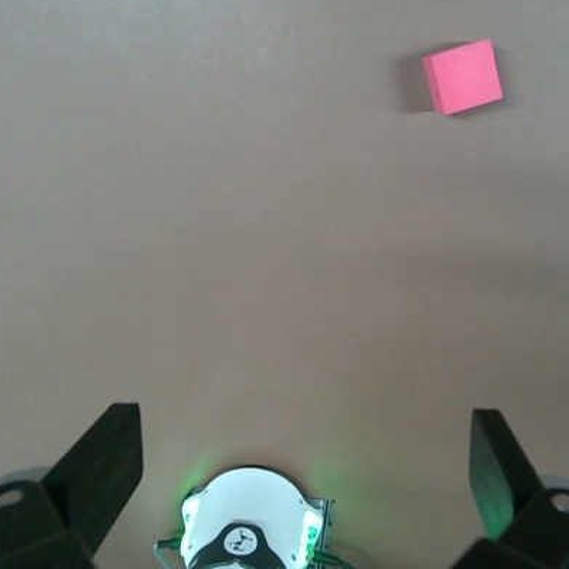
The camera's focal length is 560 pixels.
Is the pixel column number of the pink cube seen at (464, 83) lower than that of the image's centre column?
Answer: no
After exchanging the two side halves of this picture, would the right half contain the pink cube seen at (464, 83)?
Answer: no
